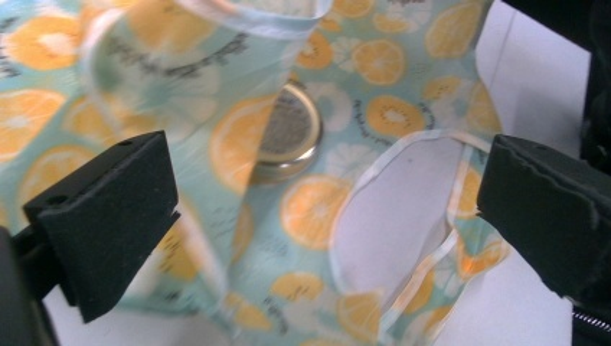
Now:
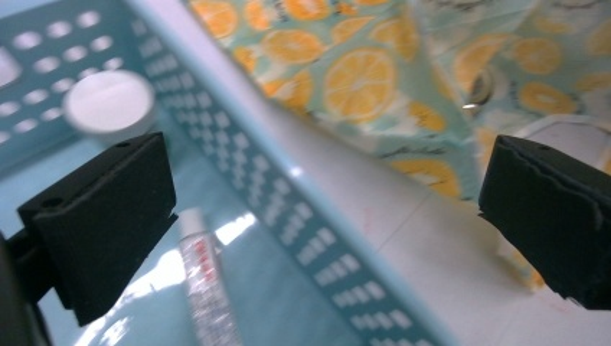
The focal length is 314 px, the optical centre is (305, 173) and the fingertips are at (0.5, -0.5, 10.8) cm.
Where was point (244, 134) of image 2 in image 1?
out of view
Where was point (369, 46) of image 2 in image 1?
[66, 144]
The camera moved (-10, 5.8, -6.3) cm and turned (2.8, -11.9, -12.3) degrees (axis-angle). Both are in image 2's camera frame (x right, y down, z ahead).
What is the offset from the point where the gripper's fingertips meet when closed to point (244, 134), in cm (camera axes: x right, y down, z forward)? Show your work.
Match in image 1: out of view, so can't triangulate
Depth by eye ≈ 14.4 cm
Right of the camera = (x − centre x) × depth ÷ focal length = (244 − 305) × 14.4 ÷ 314 = -2.8 cm
Down from the camera = (y − centre y) × depth ÷ focal length = (134 − 173) × 14.4 ÷ 314 = -1.8 cm
From the fingertips = (right, down, depth) − fingertips = (-2.8, -1.8, 14.4) − (0.5, -0.5, 10.8) = (-3.3, -1.3, 3.6) cm
Is that point where the fingertips would close? no
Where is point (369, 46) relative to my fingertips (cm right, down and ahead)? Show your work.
Match in image 1: (66, 144)
Lens distortion: small
Without the rotation = (66, 144) rotated by (-2.8, 11.9, 12.3) degrees = (165, 124)
Parallax in x = 165 − 369 = -204 px
Pixels from centre = 165 − 305 = -140 px
Depth = (focal length × move right − pixels from centre × move ahead) ÷ parallax = (314 × (-10) − (-140) × (-6.3)) ÷ (-204) = (-3140 − 882) ÷ (-204) = -4022 ÷ (-204) = 19.7 cm
Right of the camera = (x − centre x) × depth ÷ focal length = (369 − 305) × 19.7 ÷ 314 = 4.0 cm
Down from the camera = (y − centre y) × depth ÷ focal length = (46 − 173) × 19.7 ÷ 314 = -8.0 cm
From the fingertips = (right, down, depth) − fingertips = (4.0, -8.0, 19.7) − (0.5, -0.5, 10.8) = (3.5, -7.5, 8.9) cm
Is that point where the fingertips would close? no
